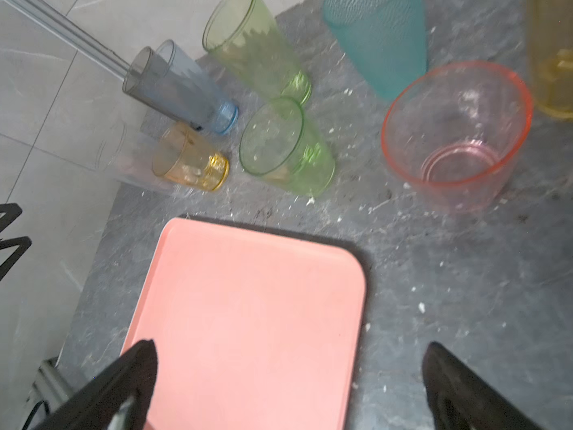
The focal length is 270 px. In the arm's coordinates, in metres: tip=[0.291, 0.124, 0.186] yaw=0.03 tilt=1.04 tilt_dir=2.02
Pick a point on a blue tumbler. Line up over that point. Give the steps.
Blue tumbler: pixel (385, 63)
Going straight down, the gripper lands at: (408, 340)
Offset right in the picture ≈ 0.036 m, after correcting for the viewing angle (in raw pixels, the point is left of the landing spot)
Offset up in the picture ≈ 0.220 m
Picture right, in the arm's axes = (cos(yaw), sin(yaw)) = (cos(0.03), sin(0.03)) = (1.000, 0.030)
Picture up, in the arm's axes = (-sin(yaw), cos(yaw)) = (-0.030, 1.000)
Move = offset right × picture right + offset up × picture up = 0.036 × (1.000, 0.030) + 0.220 × (-0.030, 1.000) = (0.029, 0.221) m
Target = tip + move = (0.291, 0.124) + (0.029, 0.221) = (0.320, 0.345) m
Length of the move = √(0.029² + 0.221²) = 0.223 m
Already lined up (within 0.02 m)? 0.223 ≥ 0.02, so no
